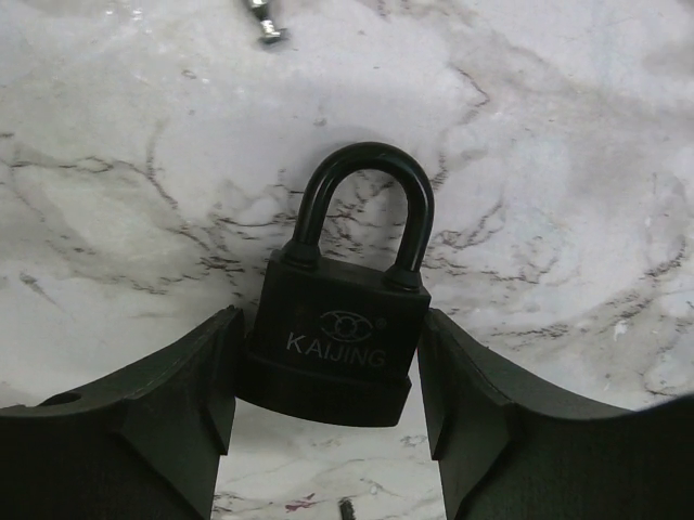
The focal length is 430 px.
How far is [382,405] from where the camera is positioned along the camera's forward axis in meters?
0.13

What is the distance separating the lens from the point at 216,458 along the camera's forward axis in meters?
0.12

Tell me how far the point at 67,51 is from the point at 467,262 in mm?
143

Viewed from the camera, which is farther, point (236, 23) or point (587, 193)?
point (587, 193)

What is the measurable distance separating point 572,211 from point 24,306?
0.642 feet

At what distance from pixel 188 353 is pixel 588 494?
82mm

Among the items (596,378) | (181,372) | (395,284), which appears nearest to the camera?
(181,372)

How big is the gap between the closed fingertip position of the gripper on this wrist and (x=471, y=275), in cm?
5.4

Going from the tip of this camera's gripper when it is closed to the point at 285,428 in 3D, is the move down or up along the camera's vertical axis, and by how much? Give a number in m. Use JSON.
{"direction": "down", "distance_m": 0.047}

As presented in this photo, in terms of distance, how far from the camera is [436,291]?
6.23 inches

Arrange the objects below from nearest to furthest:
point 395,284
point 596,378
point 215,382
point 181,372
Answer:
point 181,372, point 215,382, point 395,284, point 596,378

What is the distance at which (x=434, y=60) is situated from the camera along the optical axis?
132mm

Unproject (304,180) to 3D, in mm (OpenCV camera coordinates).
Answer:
(-15, -28, 140)

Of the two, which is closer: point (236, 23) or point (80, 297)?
point (236, 23)

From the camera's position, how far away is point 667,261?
0.539ft

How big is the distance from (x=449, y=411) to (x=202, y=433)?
61 mm

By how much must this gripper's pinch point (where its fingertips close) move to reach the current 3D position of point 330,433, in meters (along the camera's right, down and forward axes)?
(-0.002, 0.051, 0.025)

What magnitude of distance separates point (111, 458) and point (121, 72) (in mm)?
110

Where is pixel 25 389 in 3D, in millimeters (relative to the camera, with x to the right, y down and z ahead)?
(-120, 46, 155)

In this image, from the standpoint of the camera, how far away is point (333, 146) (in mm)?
138

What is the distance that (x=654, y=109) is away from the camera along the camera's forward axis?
144 mm

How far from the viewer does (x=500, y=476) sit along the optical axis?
70 mm

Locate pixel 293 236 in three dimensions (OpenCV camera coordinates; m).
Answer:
(-0.018, -0.009, 0.135)

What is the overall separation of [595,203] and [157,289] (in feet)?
0.52

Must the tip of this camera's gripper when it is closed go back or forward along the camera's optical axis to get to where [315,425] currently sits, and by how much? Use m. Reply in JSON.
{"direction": "forward", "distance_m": 0.023}

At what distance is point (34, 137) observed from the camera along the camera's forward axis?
0.13 meters

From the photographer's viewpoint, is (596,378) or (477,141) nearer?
(477,141)
